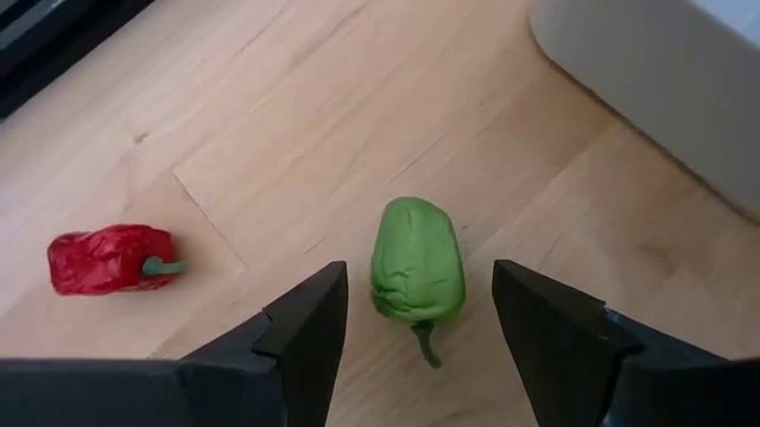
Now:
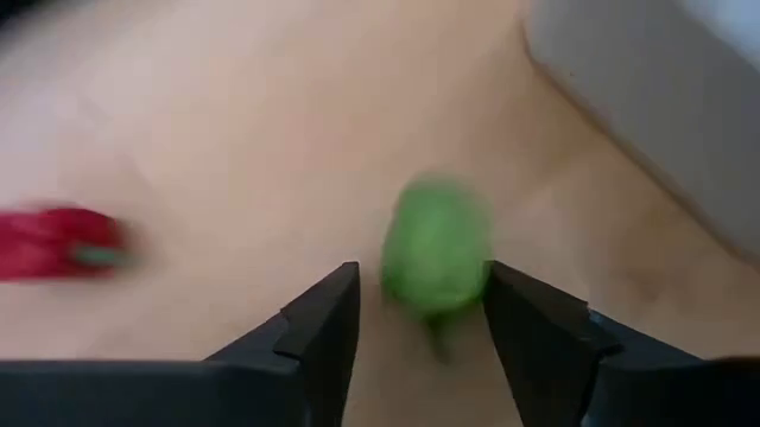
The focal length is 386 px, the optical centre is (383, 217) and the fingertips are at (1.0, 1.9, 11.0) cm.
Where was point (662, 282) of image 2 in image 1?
[680, 254]
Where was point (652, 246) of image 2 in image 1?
[668, 219]
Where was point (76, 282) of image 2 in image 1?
[146, 291]
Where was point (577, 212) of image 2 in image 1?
[593, 193]
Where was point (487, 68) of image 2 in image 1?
[499, 66]
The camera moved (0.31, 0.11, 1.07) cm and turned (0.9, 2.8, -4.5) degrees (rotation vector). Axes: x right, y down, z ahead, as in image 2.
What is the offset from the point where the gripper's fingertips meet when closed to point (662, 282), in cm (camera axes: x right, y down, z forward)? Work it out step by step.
Match in image 1: (680, 254)
Lens distortion: small
Corrected for the turn = (680, 254) rotated by (-0.9, -2.8, 4.5) degrees = (648, 280)
Disparity in x = 648 - 662 = -14 px
Pixels from centre = 648 - 383 = 265 px
Depth = (focal length * move right - pixels from centre * move ahead) / disparity = (386 * 0.31 - 265 * 1.07) / (-14) = (119.66 - 283.55) / (-14) = -163.89 / (-14) = 11.7 cm
Right of the camera = (x - centre x) * depth / focal length = (662 - 383) * 11.7 / 386 = 8.5 cm
Down from the camera = (y - centre y) * depth / focal length = (282 - 217) * 11.7 / 386 = 2.0 cm
Offset = (right, down, depth) - fingertips = (8.5, 2.0, 11.7) - (1.0, 1.9, 11.0) = (7.5, 0.1, 0.7) cm
Between the fingers? no
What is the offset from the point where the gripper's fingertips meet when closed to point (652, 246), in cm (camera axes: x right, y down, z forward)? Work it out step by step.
Match in image 1: (668, 219)
Lens distortion: small
Corrected for the turn = (668, 219) rotated by (-0.9, -2.8, 4.5) degrees = (639, 246)
Disparity in x = 639 - 652 = -13 px
Pixels from centre = 639 - 383 = 256 px
Depth = (focal length * move right - pixels from centre * move ahead) / disparity = (386 * 0.31 - 256 * 1.07) / (-13) = (119.66 - 273.92) / (-13) = -154.26 / (-13) = 11.9 cm
Right of the camera = (x - centre x) * depth / focal length = (652 - 383) * 11.9 / 386 = 8.3 cm
Down from the camera = (y - centre y) * depth / focal length = (246 - 217) * 11.9 / 386 = 0.9 cm
Offset = (right, down, depth) - fingertips = (8.3, 0.9, 11.9) - (1.0, 1.9, 11.0) = (7.3, -1.0, 0.9) cm
Between the fingers? no
